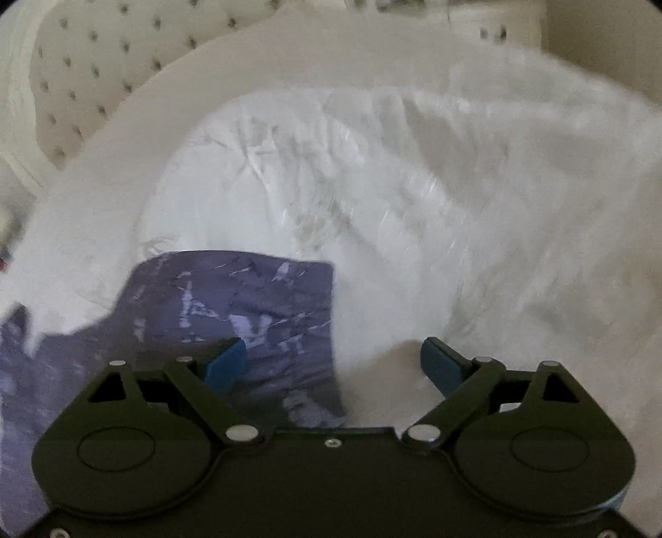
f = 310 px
Input: The spot at 383,184 is less than 47 centimetres from camera, true? Reply YES or NO.
Output: YES
Input: Relative to the spot at 313,160, how far back does the spot at 77,219 sit?
Output: Approximately 27.9 centimetres
Input: Determine the additional camera distance of the spot at 361,26 over the spot at 212,222.
Output: Approximately 19.3 centimetres
Input: What distance is the spot at 234,105 from the camera at?
Output: Approximately 25.6 centimetres
